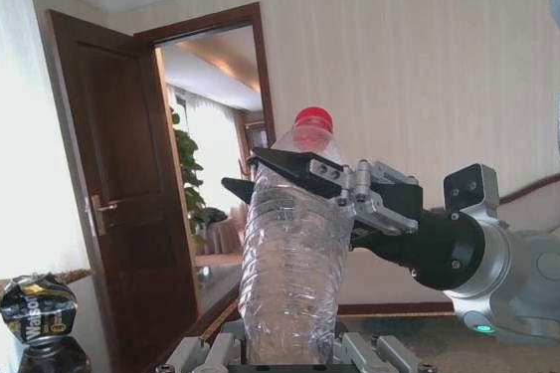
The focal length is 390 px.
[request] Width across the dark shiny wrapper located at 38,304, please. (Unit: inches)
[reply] Approximately 3.9 in.
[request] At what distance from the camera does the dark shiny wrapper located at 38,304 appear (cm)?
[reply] Around 54.1 cm.
